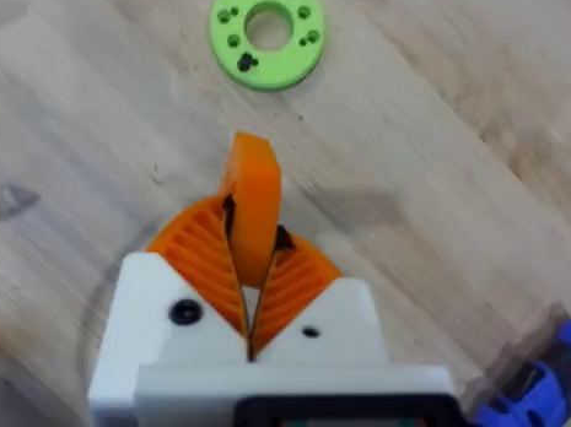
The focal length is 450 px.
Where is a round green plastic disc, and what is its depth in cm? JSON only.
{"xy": [268, 70], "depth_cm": 33.6}
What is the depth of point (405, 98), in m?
0.363
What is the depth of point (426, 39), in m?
0.361
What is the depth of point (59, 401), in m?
0.362
